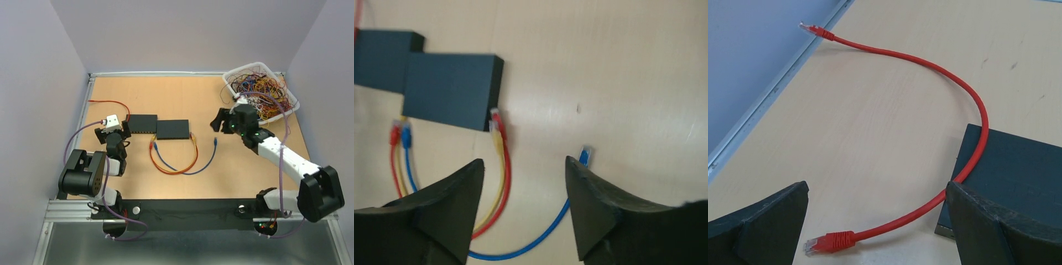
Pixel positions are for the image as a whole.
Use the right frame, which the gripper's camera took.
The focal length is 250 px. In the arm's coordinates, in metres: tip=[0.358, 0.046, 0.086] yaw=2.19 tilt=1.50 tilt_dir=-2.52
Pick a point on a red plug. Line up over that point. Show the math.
Red plug: at (828, 243)
Spot straight below the gripper: (883, 220)
Error right in the image ≈ -0.044 m
Error up in the image ≈ -0.013 m
Image right, in the arm's axes = (cos(yaw), sin(yaw)) = (cos(2.19), sin(2.19)) = (-0.580, 0.814)
Image up, in the arm's axes = (-sin(yaw), cos(yaw)) = (-0.814, -0.580)
Move = error right * image right + error up * image up = -0.044 * (-0.580, 0.814) + (-0.013) * (-0.814, -0.580) = (0.036, -0.028) m
New position = tip + move = (0.358, 0.046) + (0.036, -0.028) = (0.394, 0.018) m
Distance to move = sqrt(0.036^2 + (-0.028)^2) = 0.046 m
Lined up before moving (within 0.02 m)? 0.046 >= 0.02, so no
